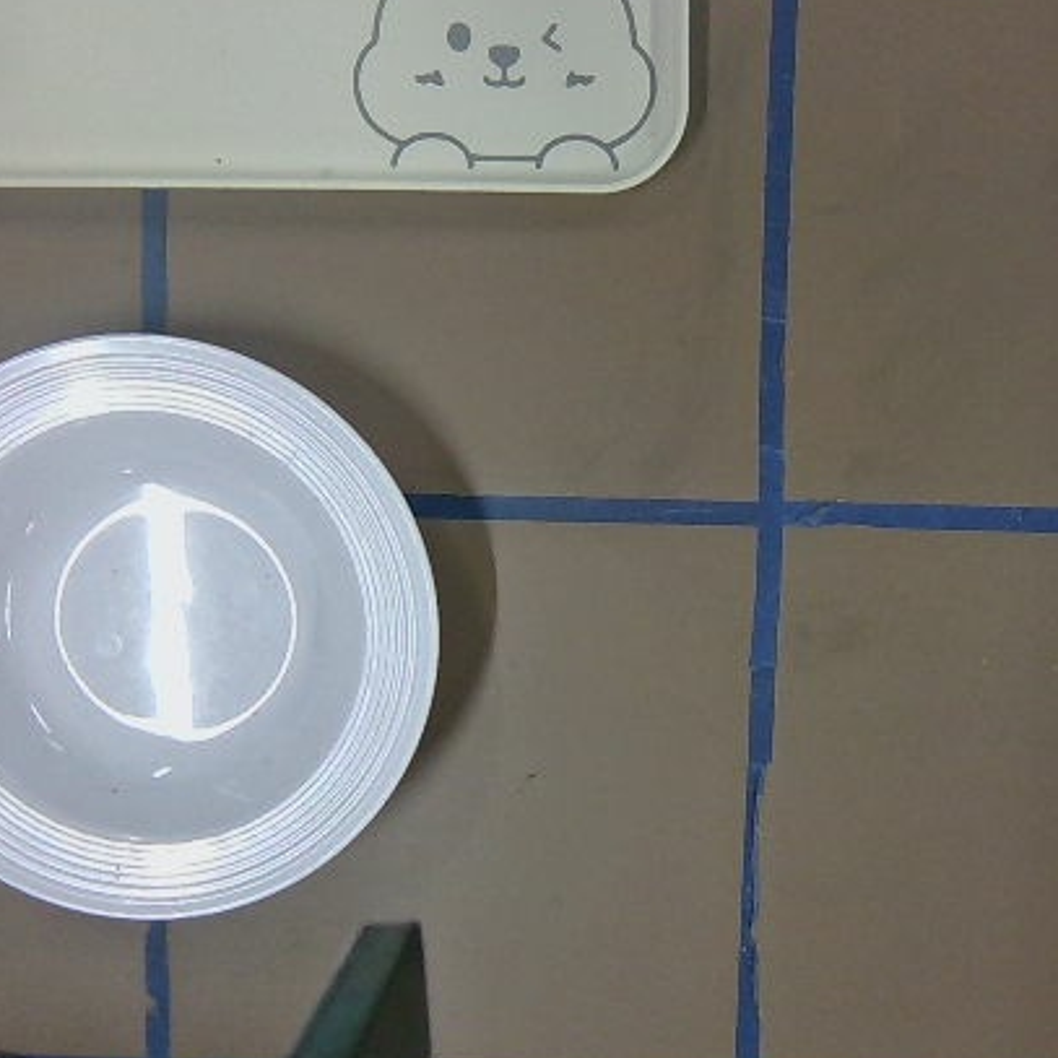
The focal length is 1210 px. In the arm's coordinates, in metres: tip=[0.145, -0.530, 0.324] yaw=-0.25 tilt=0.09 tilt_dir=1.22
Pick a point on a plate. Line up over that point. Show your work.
Plate: pixel (144, 622)
Going straight down, the gripper lands at: (723, 633)
Error right in the image: about -0.232 m
Error up in the image: about 0.011 m
Image right, in the arm's axes = (cos(yaw), sin(yaw)) = (cos(-0.25), sin(-0.25)) = (0.969, -0.247)
Image up, in the arm's axes = (-sin(yaw), cos(yaw)) = (0.247, 0.969)
Move = error right * image right + error up * image up = -0.232 * (0.969, -0.247) + 0.011 * (0.247, 0.969) = (-0.222, 0.068) m
Target = tip + move = (0.145, -0.530) + (-0.222, 0.068) = (-0.077, -0.462) m
Length of the move = sqrt((-0.222)^2 + 0.068^2) = 0.232 m
Lined up before the move (within 0.02 m)? 0.232 >= 0.02, so no
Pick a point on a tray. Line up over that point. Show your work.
Tray: pixel (172, 42)
Going straight down, the gripper lands at: (723, 633)
Error right in the image: about -0.208 m
Error up in the image: about 0.237 m
Image right, in the arm's axes = (cos(yaw), sin(yaw)) = (cos(-0.25), sin(-0.25)) = (0.969, -0.247)
Image up, in the arm's axes = (-sin(yaw), cos(yaw)) = (0.247, 0.969)
Move = error right * image right + error up * image up = -0.208 * (0.969, -0.247) + 0.237 * (0.247, 0.969) = (-0.143, 0.281) m
Target = tip + move = (0.145, -0.530) + (-0.143, 0.281) = (0.002, -0.249) m
Length of the move = sqrt((-0.143)^2 + 0.281^2) = 0.315 m
Lined up before the move (within 0.02 m)? 0.315 >= 0.02, so no
